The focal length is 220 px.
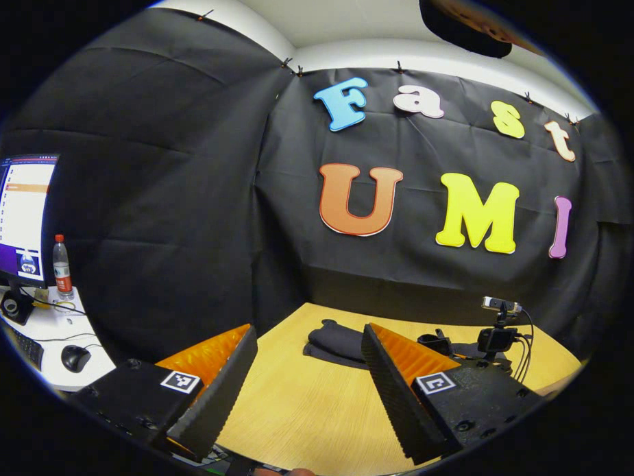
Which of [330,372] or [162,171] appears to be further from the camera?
[162,171]

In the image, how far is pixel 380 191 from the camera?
0.738 meters

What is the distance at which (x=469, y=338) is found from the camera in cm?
55.3

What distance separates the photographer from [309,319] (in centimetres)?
66.9

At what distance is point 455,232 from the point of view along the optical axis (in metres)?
0.654

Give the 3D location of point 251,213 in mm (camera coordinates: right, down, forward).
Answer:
(-264, -112, 855)

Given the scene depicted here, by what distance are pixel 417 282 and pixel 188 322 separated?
2.796ft

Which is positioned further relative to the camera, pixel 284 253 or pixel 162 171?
pixel 284 253

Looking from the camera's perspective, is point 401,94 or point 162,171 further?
point 401,94

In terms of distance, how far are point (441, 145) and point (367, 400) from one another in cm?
91.0

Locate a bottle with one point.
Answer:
[61, 263]

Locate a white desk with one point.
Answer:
[50,332]

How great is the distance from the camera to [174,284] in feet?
2.069

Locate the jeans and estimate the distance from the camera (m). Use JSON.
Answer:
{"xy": [334, 340], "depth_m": 0.522}

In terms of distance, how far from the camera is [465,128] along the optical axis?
626mm

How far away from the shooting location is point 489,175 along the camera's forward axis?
60.6 cm

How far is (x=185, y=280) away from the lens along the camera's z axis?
26.01 inches

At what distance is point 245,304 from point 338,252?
1.496 ft

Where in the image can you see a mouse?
(75, 358)

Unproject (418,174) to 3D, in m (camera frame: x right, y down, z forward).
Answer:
(0.365, -0.259, 0.699)

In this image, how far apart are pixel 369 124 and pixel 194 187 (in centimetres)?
71.4

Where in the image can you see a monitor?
(19,215)
